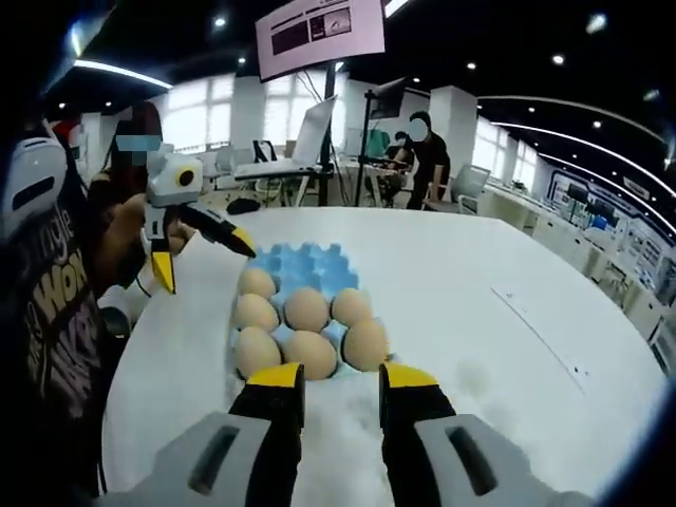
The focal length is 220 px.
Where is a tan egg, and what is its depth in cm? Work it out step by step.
Pixel: (364, 345)
Edge pixels: (342, 345), (388, 345)
Apparent span = 388 - 342 = 46 px
Real span ≈ 4.0 cm
Distance from the camera = focal length · real span / apparent span = 220 · 4.0 / 46 = 19.1 cm
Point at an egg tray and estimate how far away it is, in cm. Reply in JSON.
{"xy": [318, 268], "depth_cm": 30.1}
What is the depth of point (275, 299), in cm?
22.0
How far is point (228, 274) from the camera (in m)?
0.320
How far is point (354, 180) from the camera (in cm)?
203.0
